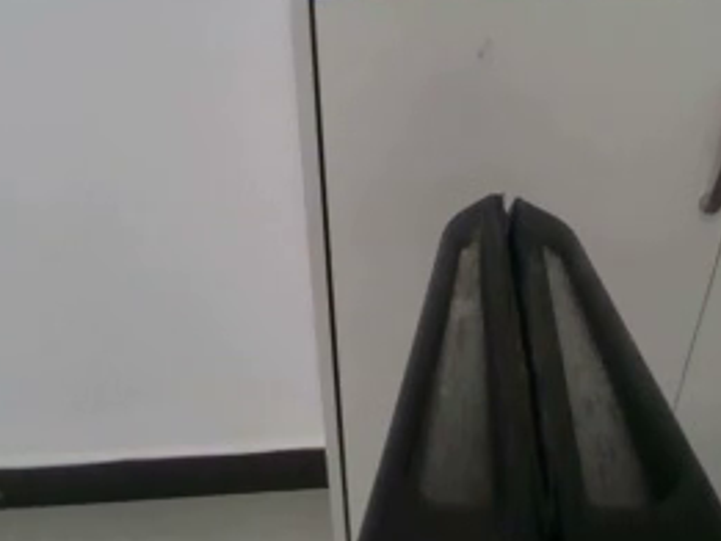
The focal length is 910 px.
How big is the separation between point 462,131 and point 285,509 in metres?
0.714

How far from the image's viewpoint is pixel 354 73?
43.6 cm

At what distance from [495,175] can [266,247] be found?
16.26 inches

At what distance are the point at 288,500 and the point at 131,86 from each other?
0.541m

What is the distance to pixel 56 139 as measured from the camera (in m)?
0.779

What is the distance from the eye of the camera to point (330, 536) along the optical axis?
104.1cm

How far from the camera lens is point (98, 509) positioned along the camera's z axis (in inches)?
42.44

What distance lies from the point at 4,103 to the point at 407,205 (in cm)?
42.3

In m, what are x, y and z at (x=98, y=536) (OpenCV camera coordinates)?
(-0.294, 0.302, 1.051)

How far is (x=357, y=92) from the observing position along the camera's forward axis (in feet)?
1.453

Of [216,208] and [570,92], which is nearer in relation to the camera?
[570,92]

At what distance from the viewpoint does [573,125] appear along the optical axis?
466 mm

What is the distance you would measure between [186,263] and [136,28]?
9.28 inches

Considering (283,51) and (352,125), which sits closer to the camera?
(352,125)

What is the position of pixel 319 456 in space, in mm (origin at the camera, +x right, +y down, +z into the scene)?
(-46, 216, 1059)

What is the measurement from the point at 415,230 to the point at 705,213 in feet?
0.563

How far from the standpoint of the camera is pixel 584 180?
19.29 inches

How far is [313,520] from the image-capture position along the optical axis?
3.440ft

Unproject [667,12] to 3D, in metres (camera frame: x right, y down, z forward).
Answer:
(0.149, -0.126, 0.428)

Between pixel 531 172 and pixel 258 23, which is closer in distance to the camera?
pixel 531 172

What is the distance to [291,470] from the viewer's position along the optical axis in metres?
1.068
